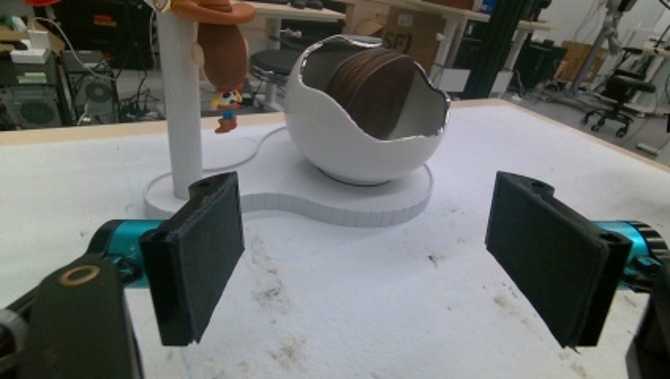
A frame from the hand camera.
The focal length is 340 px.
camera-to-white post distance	0.207 m.
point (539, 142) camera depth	0.514 m.
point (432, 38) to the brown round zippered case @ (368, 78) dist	2.521 m.
